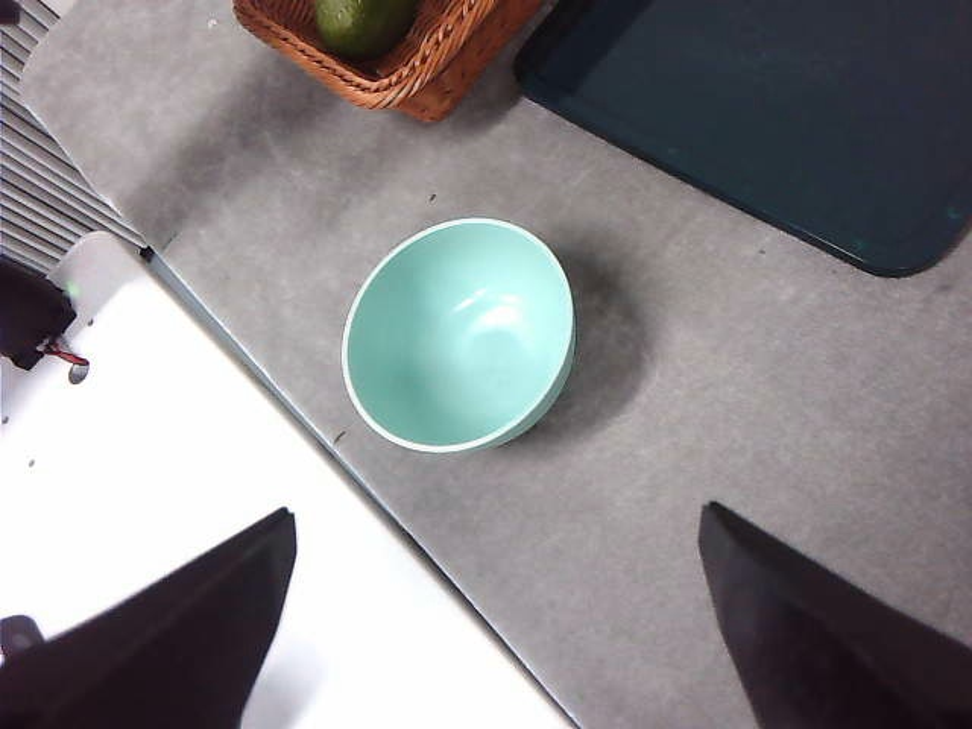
**Compared with the jaws, is the teal bowl near (457, 353) on the left or the right?**
left

**If we only count the gripper's forward direction, how far is the teal bowl near (457, 353) from the fingertips in cm? No need to be exact. Just the number.**
25

